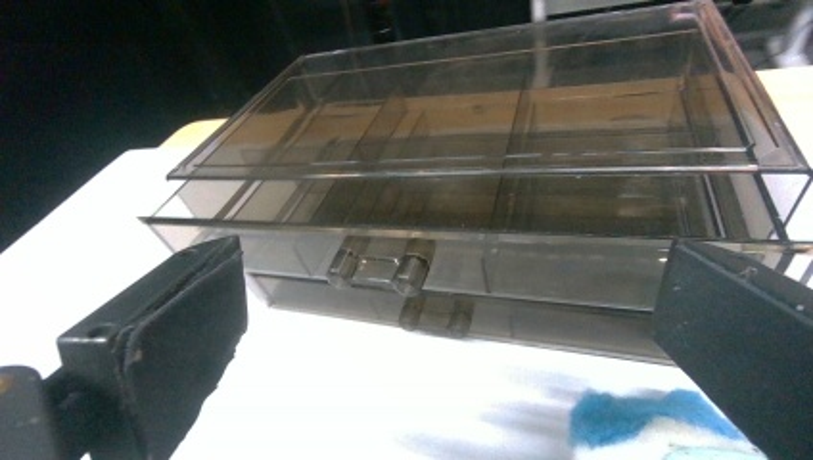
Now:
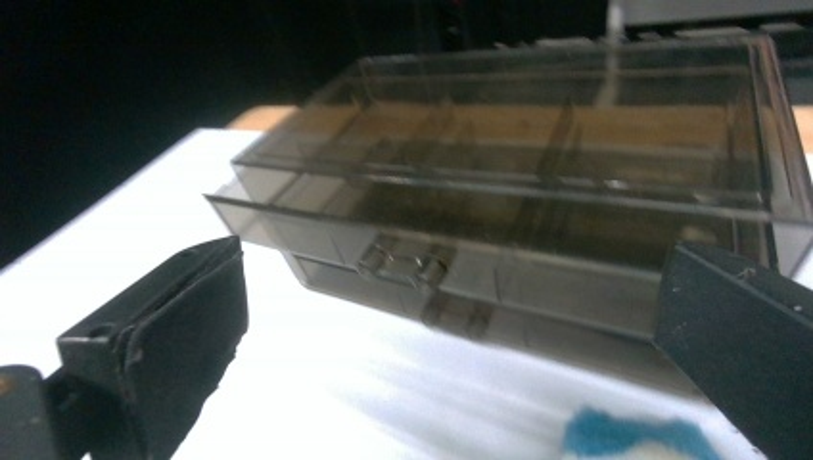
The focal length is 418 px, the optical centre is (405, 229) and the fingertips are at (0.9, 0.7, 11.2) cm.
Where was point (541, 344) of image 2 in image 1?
[528, 333]
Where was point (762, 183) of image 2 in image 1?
[741, 139]
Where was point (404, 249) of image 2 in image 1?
[378, 250]
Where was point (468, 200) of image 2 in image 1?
[434, 193]
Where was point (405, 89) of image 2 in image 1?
[350, 83]
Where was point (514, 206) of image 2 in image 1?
[488, 190]
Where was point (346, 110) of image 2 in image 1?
[289, 111]
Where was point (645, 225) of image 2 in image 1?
[625, 193]
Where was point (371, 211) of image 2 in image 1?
[333, 214]
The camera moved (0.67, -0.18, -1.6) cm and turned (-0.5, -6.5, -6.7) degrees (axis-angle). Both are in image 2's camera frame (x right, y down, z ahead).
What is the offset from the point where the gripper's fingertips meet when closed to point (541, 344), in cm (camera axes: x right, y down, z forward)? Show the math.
In image 1: (528, 333)
Lens distortion: small
Corrected for the turn = (528, 333) rotated by (0.5, 6.5, 6.7) degrees = (568, 350)
Shift in x = 568 - 541 = 27 px
Pixels from centre = 568 - 405 = 163 px
Depth = (focal length * move right - pixels from centre * move ahead) / shift = (418 * 0.67 - 163 * (-1.6)) / 27 = (280.06 - (-260.8)) / 27 = 540.86 / 27 = 20.0 cm
Right of the camera = (x - centre x) * depth / focal length = (541 - 405) * 20.0 / 418 = 6.5 cm
Down from the camera = (y - centre y) * depth / focal length = (344 - 229) * 20.0 / 418 = 5.5 cm
Offset = (right, down, depth) - fingertips = (6.5, 5.5, 20.0) - (0.9, 0.7, 11.2) = (5.6, 4.8, 8.8) cm
Would the fingertips close on that exact spot? no
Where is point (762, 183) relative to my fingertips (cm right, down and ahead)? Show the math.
In image 1: (741, 139)
Lens distortion: small
Corrected for the turn = (741, 139) rotated by (0.5, 6.5, 6.7) degrees = (838, 172)
Shift in x = 838 - 762 = 76 px
Pixels from centre = 838 - 405 = 433 px
Depth = (focal length * move right - pixels from centre * move ahead) / shift = (418 * 0.67 - 433 * (-1.6)) / 76 = (280.06 - (-692.8)) / 76 = 972.86 / 76 = 12.8 cm
Right of the camera = (x - centre x) * depth / focal length = (762 - 405) * 12.8 / 418 = 10.9 cm
Down from the camera = (y - centre y) * depth / focal length = (183 - 229) * 12.8 / 418 = -1.4 cm
Offset = (right, down, depth) - fingertips = (10.9, -1.4, 12.8) - (0.9, 0.7, 11.2) = (10.0, -2.1, 1.6) cm
Would the fingertips close on that exact spot? no
